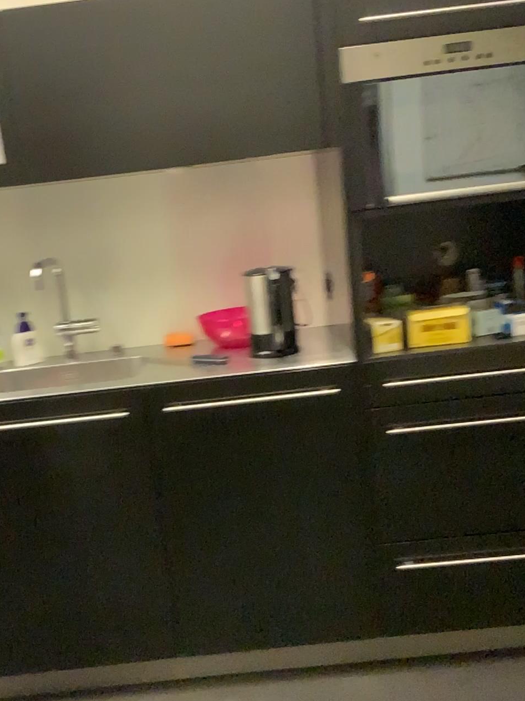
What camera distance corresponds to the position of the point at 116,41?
2.37m

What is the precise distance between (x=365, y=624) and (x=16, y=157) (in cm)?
161

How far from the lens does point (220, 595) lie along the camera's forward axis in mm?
2402

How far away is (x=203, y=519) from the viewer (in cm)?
236

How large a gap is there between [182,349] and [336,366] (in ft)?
2.23

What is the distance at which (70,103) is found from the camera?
2393 mm

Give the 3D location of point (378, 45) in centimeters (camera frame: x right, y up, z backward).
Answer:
(27, 72, -217)

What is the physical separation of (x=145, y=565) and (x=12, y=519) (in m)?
0.38

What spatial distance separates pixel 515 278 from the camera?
249 cm

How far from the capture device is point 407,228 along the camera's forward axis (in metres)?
2.76

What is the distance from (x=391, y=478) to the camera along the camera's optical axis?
2362mm

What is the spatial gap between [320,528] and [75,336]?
3.39ft

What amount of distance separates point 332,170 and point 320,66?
35cm

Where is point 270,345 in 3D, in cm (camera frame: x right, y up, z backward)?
(2, 1, -242)

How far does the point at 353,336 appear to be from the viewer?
8.01ft

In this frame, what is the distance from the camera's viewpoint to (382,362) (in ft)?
7.61

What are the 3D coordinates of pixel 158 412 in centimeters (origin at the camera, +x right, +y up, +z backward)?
(-27, -16, -229)
